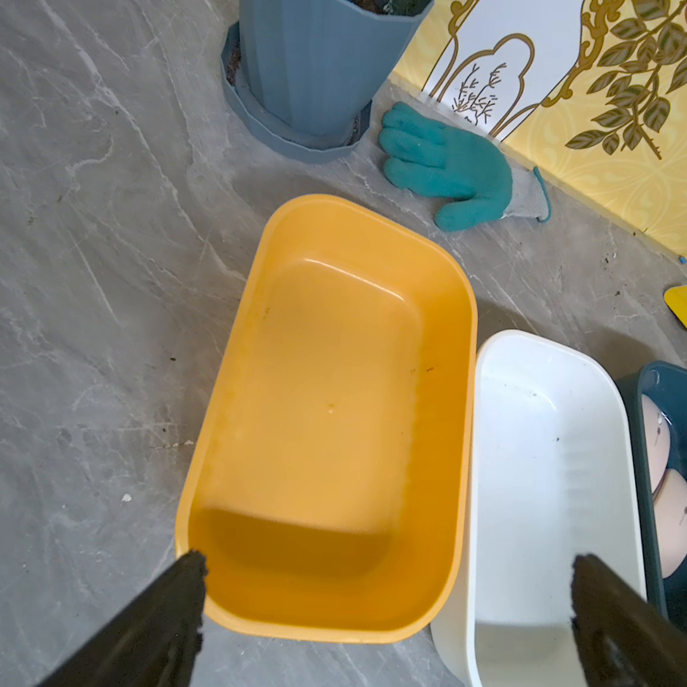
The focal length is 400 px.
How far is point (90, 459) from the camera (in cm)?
23.2
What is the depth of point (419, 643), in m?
0.284
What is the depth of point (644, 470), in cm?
34.0
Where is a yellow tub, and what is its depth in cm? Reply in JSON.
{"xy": [325, 491], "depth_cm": 28.2}
